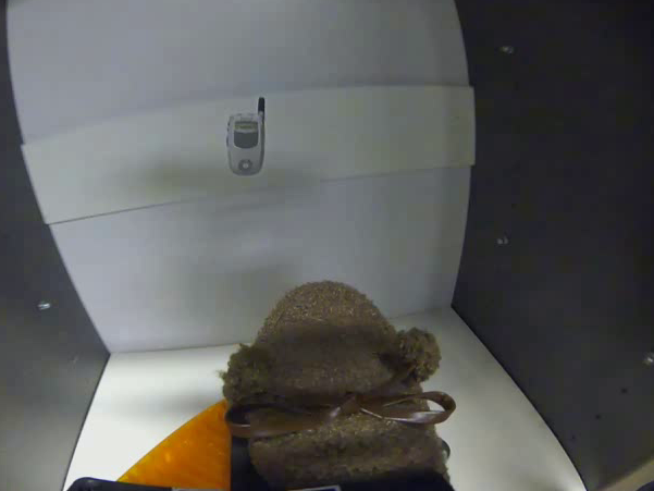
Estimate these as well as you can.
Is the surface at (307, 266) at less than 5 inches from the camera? nope
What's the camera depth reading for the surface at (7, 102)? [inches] 6.0
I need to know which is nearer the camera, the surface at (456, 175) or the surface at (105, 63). surface at (105, 63)
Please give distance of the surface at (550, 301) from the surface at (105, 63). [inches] 13.6
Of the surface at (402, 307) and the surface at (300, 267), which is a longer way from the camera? surface at (402, 307)
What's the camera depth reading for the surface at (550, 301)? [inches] 8.1
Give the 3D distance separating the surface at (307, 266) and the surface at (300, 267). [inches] 0.2
